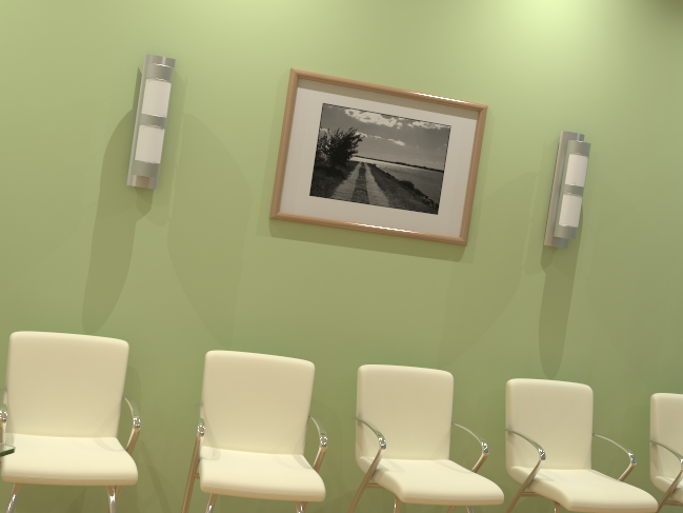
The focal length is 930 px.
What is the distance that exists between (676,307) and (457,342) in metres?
1.26

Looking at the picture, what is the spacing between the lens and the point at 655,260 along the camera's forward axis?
4.91 meters

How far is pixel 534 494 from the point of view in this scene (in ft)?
14.3

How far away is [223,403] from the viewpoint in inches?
161

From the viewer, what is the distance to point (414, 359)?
4576 millimetres

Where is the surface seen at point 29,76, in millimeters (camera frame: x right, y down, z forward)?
(-1327, -767, 3951)

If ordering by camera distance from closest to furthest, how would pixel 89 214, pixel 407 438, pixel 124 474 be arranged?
1. pixel 124 474
2. pixel 89 214
3. pixel 407 438

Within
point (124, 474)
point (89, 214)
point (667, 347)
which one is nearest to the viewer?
point (124, 474)

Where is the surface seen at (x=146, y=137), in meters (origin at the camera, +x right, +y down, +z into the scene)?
(-0.83, -0.51, 3.98)

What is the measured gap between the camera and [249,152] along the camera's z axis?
4.25 m

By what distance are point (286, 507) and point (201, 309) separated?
3.41 ft

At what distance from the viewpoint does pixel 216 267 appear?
4.25 m

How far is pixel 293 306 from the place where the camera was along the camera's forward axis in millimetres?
4375

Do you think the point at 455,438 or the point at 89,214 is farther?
the point at 455,438

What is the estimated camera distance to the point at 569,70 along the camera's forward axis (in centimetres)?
467

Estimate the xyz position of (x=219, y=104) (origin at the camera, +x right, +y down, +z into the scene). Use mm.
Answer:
(-551, -684, 4190)

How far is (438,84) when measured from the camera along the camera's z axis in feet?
14.7

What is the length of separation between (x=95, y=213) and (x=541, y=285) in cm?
222

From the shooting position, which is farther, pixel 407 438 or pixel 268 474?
pixel 407 438

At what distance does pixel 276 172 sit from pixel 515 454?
1.75m

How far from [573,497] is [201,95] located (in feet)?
7.85

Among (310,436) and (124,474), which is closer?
(124,474)

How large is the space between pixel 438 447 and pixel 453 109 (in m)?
1.61
